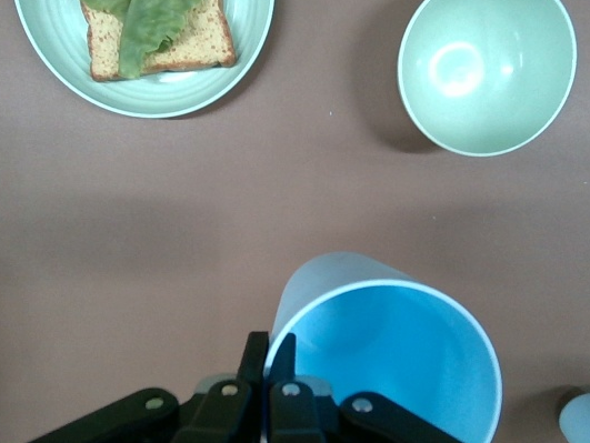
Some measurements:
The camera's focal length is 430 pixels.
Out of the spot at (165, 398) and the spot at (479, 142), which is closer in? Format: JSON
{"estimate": "spot at (165, 398)"}

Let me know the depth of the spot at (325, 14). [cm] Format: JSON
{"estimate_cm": 35.3}

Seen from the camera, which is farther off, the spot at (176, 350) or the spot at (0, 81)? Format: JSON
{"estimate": "spot at (176, 350)"}

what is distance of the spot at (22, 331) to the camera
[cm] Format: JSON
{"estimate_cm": 41.2}

